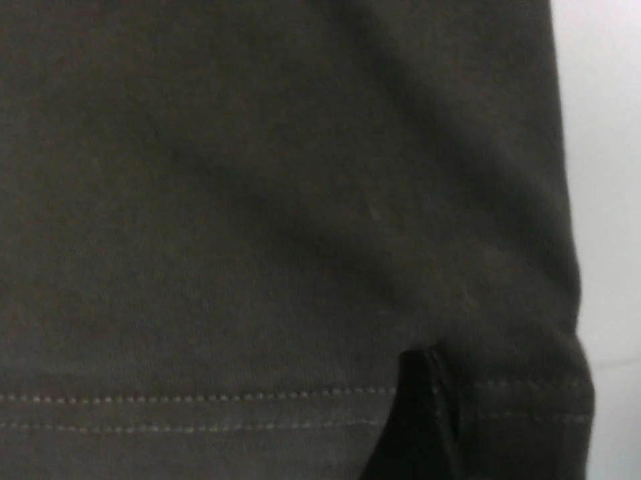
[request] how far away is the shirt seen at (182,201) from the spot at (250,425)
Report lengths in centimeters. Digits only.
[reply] 5.0
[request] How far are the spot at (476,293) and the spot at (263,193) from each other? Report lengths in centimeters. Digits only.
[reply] 4.7
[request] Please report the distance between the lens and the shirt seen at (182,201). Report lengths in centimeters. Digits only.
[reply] 12.3
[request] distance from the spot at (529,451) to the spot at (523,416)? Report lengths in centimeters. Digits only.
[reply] 0.7
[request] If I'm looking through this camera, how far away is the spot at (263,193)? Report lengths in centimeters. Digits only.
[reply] 12.1
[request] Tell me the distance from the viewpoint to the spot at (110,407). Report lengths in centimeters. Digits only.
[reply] 13.4
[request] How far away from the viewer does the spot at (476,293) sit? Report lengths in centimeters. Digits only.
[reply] 12.0
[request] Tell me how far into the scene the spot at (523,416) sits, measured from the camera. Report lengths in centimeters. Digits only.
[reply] 12.3
